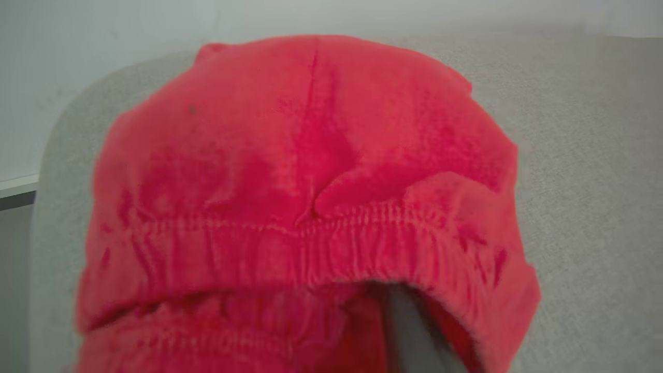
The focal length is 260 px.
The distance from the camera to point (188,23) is 0.251 m.
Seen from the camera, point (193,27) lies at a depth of 0.256 m.
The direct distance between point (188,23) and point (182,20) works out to 0.006 m.
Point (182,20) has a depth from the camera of 0.246 m.
